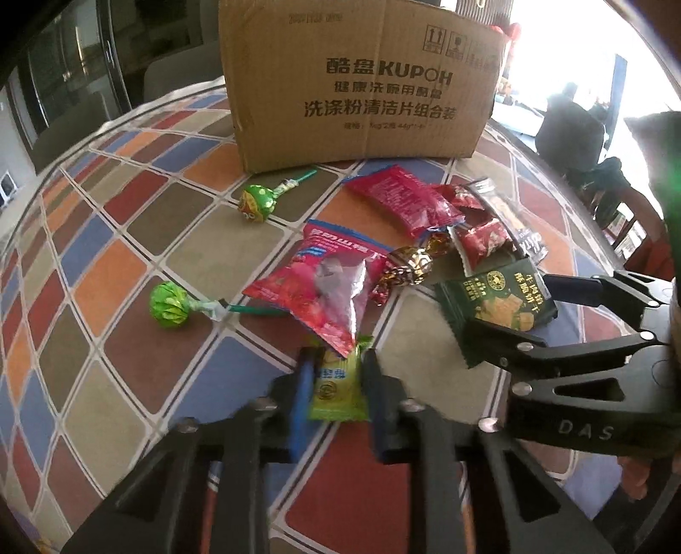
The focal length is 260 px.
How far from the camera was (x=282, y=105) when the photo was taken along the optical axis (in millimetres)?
146

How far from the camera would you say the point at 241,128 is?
15.2cm

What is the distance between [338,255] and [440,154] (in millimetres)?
176

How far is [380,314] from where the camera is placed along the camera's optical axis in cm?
14.2

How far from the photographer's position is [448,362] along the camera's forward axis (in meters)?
0.129

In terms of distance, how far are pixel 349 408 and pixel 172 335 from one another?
107mm

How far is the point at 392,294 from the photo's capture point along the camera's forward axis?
0.149 meters

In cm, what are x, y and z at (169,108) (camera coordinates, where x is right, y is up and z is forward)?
(-32.5, 35.0, 33.7)

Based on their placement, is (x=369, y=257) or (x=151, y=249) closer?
(x=369, y=257)

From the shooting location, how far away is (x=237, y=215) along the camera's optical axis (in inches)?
6.93

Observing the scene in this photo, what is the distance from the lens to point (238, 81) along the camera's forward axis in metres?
0.120

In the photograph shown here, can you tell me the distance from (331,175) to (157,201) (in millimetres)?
160

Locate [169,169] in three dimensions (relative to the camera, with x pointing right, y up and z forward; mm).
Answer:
(-177, 127, 213)

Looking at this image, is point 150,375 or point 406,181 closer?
point 150,375

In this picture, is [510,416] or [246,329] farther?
[246,329]

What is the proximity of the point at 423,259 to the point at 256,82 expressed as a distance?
6.14 inches

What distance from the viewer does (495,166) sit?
239 mm
